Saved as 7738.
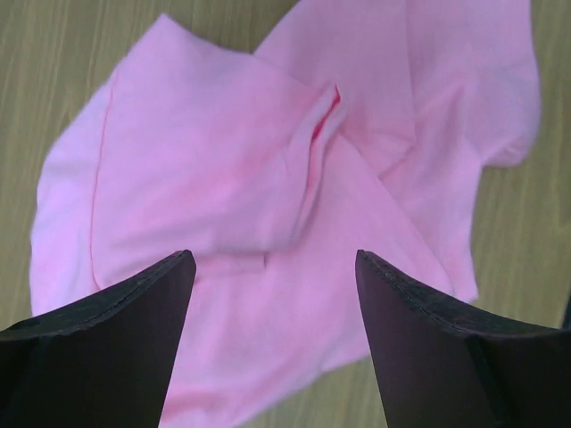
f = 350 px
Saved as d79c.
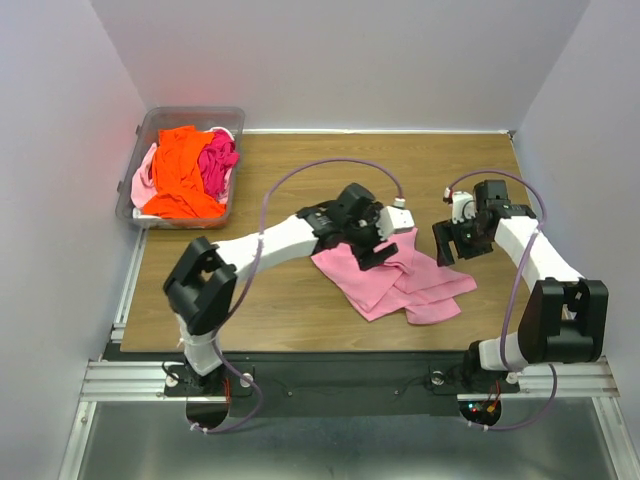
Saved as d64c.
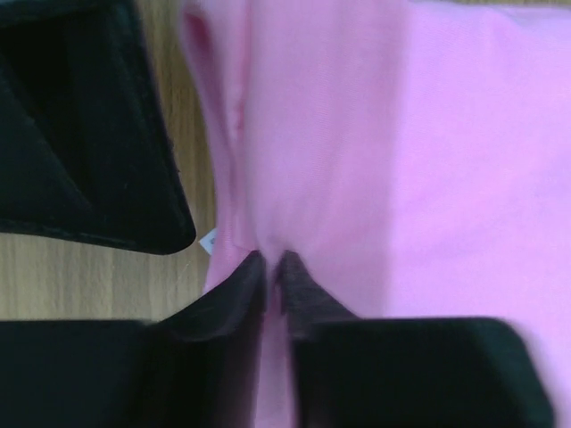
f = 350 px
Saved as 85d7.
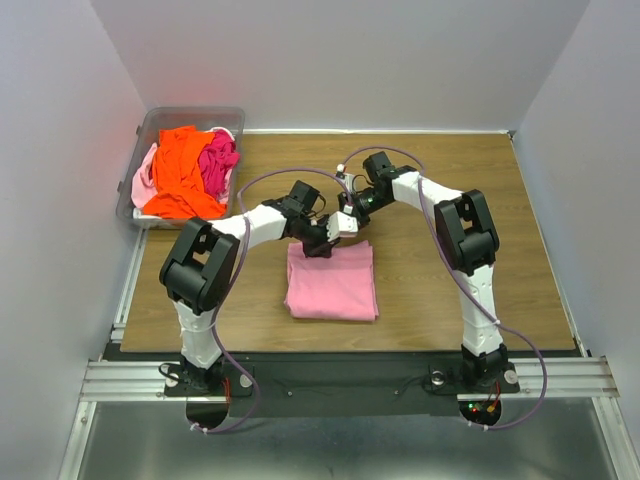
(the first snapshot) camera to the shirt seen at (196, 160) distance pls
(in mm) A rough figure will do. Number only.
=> 231
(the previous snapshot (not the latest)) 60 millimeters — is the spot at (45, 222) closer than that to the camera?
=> no
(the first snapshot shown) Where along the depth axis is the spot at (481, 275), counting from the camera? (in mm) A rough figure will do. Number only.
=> 253
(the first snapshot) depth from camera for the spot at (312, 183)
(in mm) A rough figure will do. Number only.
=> 226
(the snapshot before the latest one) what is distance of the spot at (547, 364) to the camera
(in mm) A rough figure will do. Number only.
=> 174
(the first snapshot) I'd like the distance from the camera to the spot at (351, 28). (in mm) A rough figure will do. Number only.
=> 242
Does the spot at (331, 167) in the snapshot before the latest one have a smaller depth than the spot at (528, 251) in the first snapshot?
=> yes
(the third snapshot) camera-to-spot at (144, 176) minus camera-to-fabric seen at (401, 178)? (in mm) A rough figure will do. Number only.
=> -70
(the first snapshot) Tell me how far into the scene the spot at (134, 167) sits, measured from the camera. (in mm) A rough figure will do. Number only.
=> 234
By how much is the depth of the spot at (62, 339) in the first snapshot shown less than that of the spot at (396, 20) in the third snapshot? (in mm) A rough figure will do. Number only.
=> 86
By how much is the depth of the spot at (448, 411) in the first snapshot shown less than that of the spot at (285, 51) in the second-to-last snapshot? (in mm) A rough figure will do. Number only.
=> 76
